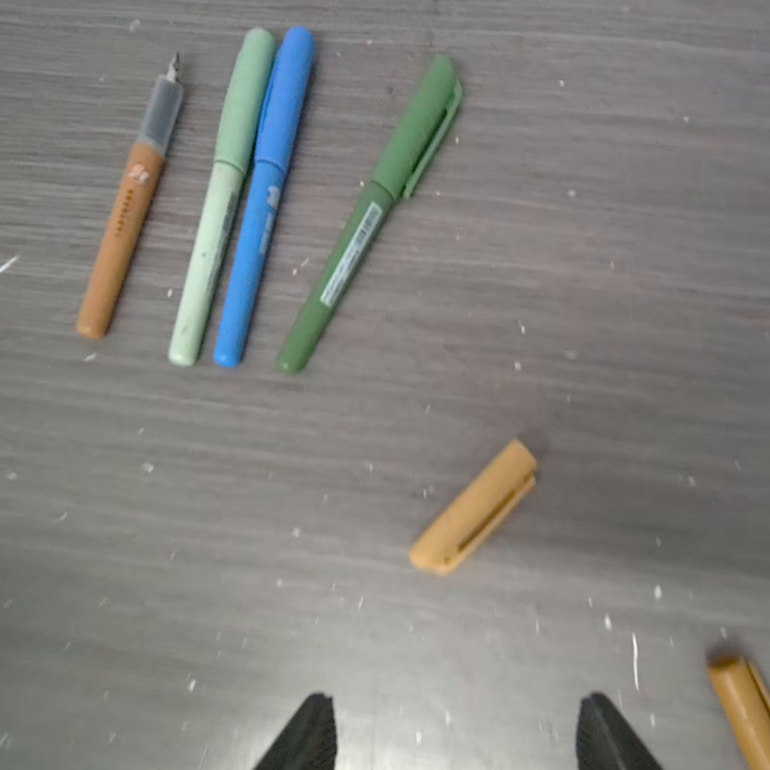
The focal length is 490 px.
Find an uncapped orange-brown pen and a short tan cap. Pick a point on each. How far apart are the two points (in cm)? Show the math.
Uncapped orange-brown pen: pixel (121, 235), depth ≈ 20.9 cm
Short tan cap: pixel (477, 510), depth ≈ 18.4 cm
Difference in the image plane ≈ 18.3 cm
Depth difference = 20.9 - 18.4 = 2.5 cm
Total distance = sqrt(difference in the image plane^2 + depth difference^2) = sqrt(18.3^2 + 2.5^2) = 18.5 cm
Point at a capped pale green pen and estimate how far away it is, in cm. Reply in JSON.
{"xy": [213, 220], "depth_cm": 20.5}
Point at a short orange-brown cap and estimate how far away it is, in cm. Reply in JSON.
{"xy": [766, 752], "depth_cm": 16.7}
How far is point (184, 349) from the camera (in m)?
0.202
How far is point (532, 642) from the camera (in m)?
0.186
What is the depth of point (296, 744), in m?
0.078
